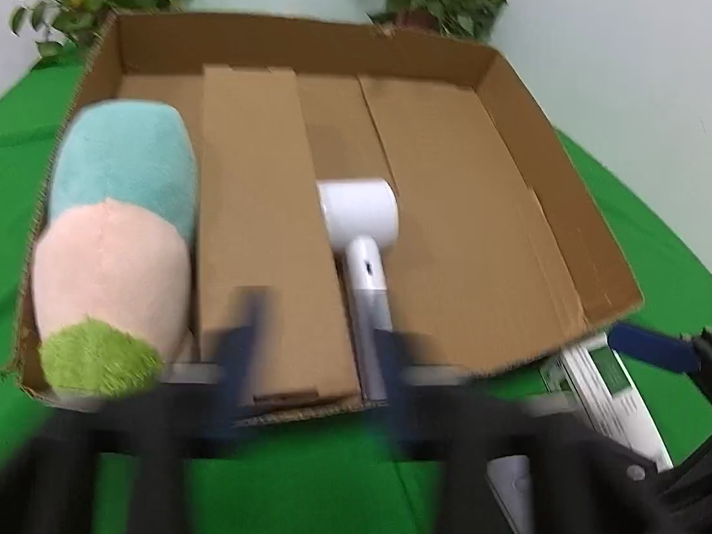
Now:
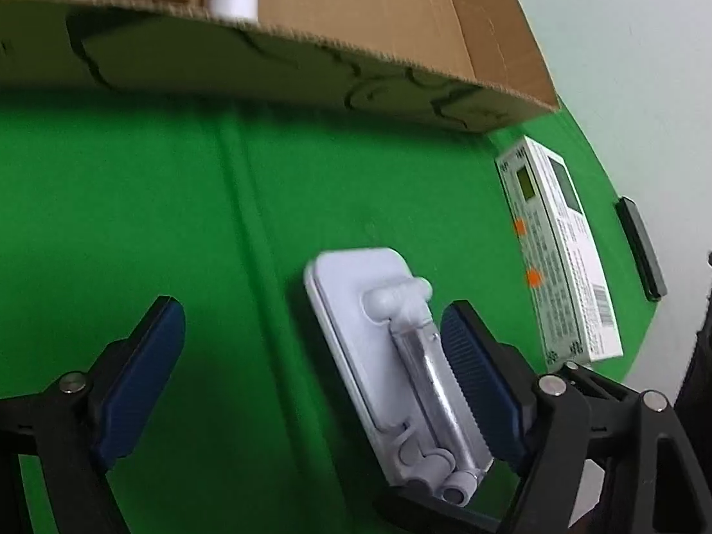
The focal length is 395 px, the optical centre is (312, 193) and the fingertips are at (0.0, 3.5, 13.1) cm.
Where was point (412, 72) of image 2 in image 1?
[535, 359]
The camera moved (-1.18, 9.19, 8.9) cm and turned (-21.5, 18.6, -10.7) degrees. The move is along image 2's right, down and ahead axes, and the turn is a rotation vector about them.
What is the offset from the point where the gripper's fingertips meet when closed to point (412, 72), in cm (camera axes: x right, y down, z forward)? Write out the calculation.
Match in image 1: (535, 359)
Lens distortion: too large to triangulate
Estimated depth ≈ 18.0 cm
Right of the camera ≈ 4.8 cm
Down from the camera ≈ -5.9 cm
From the fingertips = (right, down, depth) - fingertips = (4.8, -5.9, 18.0) - (0.0, 3.5, 13.1) = (4.8, -9.4, 4.9) cm
Would the fingertips close on that exact spot? no
